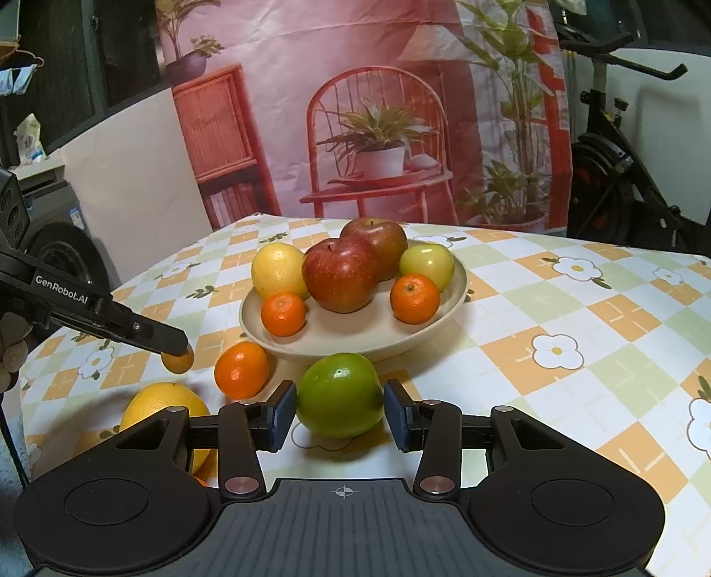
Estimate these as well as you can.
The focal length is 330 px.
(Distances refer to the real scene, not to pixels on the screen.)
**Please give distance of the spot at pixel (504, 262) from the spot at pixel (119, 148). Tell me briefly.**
Just about 135.4 centimetres.

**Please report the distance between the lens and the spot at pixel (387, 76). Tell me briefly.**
About 73.9 centimetres from the camera.

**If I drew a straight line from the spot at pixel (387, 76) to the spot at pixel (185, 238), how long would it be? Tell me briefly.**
Somewhere around 94.7 centimetres.

